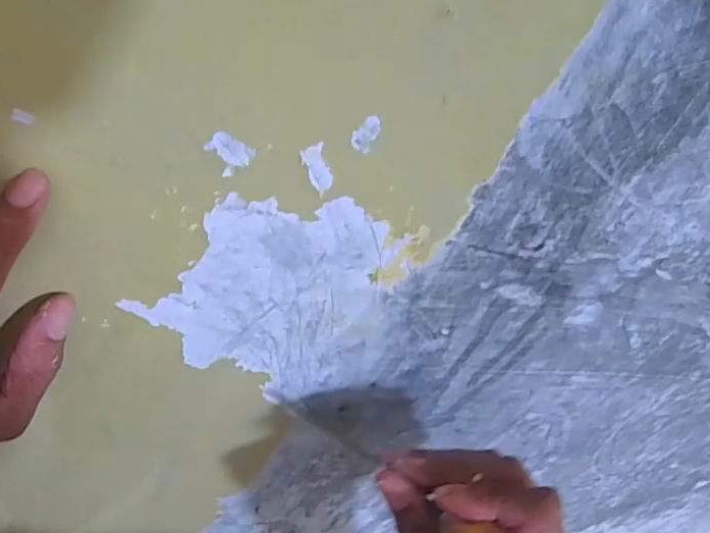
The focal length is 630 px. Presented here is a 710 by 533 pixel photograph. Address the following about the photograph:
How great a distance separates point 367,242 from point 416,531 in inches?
4.63

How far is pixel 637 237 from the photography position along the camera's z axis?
242 millimetres

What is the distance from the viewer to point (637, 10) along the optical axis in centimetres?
17.0

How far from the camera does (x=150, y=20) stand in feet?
0.50

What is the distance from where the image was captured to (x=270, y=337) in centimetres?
26.0

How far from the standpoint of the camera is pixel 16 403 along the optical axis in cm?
21.6

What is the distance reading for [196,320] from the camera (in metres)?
0.24

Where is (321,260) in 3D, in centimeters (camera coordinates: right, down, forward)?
(-1.2, -0.2, 23.0)

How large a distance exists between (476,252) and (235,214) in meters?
0.09

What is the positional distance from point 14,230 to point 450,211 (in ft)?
0.48

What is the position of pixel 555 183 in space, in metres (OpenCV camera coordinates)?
(0.073, -0.031, 0.216)

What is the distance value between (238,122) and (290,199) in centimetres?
3.4

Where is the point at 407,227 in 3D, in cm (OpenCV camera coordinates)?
(1.9, -1.4, 22.3)

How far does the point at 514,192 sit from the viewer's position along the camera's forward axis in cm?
21.7

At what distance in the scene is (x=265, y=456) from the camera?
335mm

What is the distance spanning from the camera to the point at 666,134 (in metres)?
0.21
